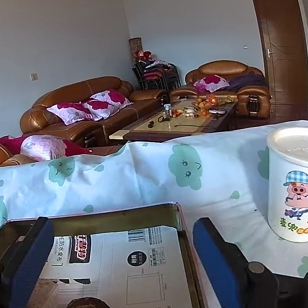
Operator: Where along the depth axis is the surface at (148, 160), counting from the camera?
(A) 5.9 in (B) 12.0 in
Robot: B
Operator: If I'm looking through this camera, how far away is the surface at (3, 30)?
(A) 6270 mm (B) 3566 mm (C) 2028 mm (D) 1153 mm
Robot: C
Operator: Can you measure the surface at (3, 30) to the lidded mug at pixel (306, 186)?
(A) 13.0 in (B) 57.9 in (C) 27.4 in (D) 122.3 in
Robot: D
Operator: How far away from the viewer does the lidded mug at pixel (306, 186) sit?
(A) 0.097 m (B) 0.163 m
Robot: B
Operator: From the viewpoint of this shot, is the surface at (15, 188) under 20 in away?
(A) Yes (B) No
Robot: A
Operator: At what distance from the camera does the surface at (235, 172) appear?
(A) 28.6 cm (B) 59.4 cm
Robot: A
